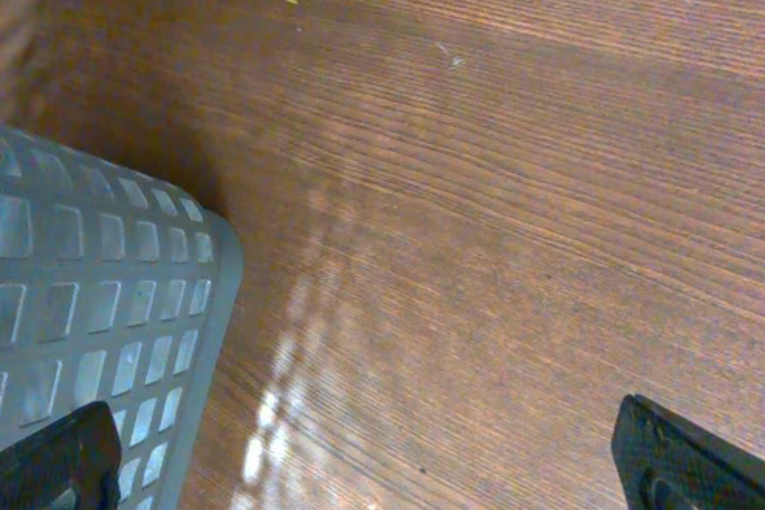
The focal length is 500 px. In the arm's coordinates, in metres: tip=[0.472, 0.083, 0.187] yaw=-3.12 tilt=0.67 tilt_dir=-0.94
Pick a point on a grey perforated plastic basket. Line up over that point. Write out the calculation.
Grey perforated plastic basket: pixel (28, 326)
Going straight down, the gripper lands at: (514, 340)
Error right in the image: about -0.159 m
Error up in the image: about 0.010 m
Image right, in the arm's axes = (cos(yaw), sin(yaw)) = (cos(-3.12), sin(-3.12)) = (-1.000, -0.022)
Image up, in the arm's axes = (-sin(yaw), cos(yaw)) = (0.022, -1.000)
Move = error right * image right + error up * image up = -0.159 * (-1.000, -0.022) + 0.010 * (0.022, -1.000) = (0.159, -0.007) m
New position = tip + move = (0.472, 0.083) + (0.159, -0.007) = (0.631, 0.076) m
Distance to move = sqrt(0.159^2 + (-0.007)^2) = 0.159 m
Lined up before moving (within 0.02 m)? 0.159 >= 0.02, so no
